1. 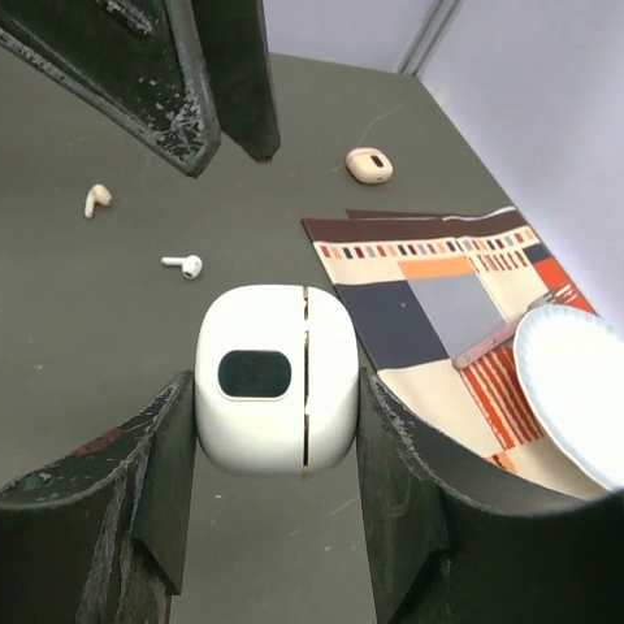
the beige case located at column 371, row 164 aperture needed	5.2 centimeters
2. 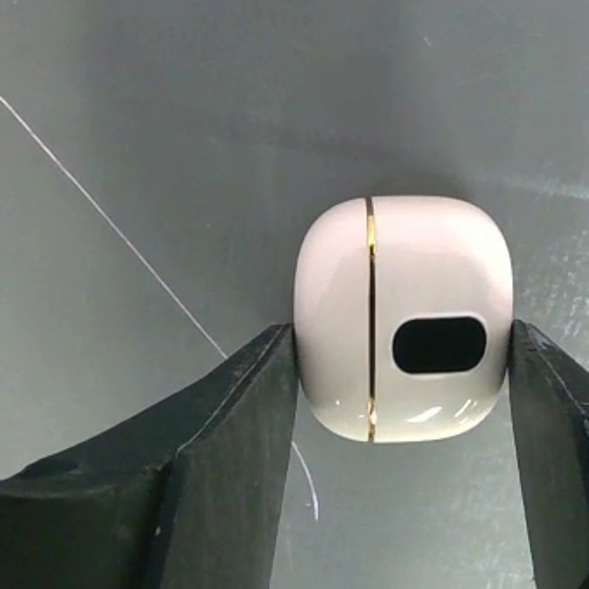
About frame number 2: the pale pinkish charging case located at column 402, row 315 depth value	12.9 centimeters
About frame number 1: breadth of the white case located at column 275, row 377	4.2 centimeters
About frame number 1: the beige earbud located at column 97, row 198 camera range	41.8 centimeters
